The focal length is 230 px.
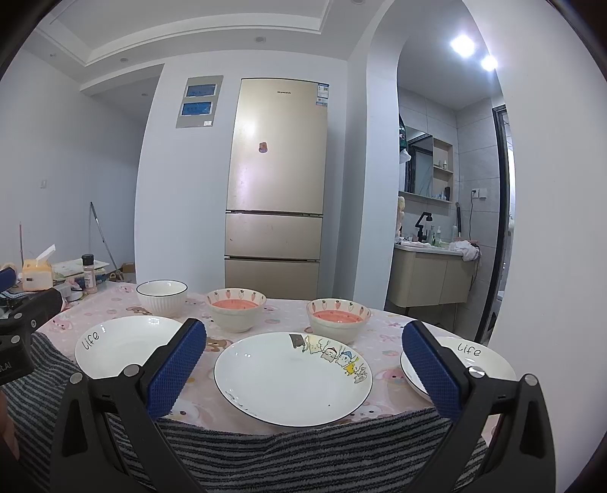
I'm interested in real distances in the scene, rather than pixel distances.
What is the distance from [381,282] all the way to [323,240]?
0.583 m

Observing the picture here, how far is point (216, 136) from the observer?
5.101ft

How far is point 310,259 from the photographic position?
1.272m

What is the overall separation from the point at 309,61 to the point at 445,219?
1.895 m

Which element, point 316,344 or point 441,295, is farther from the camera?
point 441,295

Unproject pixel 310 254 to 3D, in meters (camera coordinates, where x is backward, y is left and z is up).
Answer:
(-1.266, -0.041, -0.007)

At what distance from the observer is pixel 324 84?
1.121 meters

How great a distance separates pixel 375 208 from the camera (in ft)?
4.421

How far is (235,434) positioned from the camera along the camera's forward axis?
164 mm

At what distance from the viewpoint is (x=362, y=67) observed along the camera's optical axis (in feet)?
4.097

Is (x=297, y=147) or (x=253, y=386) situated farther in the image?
(x=297, y=147)

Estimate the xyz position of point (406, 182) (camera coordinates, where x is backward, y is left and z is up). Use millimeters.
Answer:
(-1773, -884, 600)

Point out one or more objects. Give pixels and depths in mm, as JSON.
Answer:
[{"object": "white ribbed bowl", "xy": [161, 297], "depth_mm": 383}]

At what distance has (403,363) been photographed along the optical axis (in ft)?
1.028

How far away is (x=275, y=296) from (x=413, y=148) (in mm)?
1673

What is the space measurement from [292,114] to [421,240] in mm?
1438

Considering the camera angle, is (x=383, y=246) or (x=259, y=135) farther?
(x=383, y=246)

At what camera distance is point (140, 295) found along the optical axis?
0.379 meters
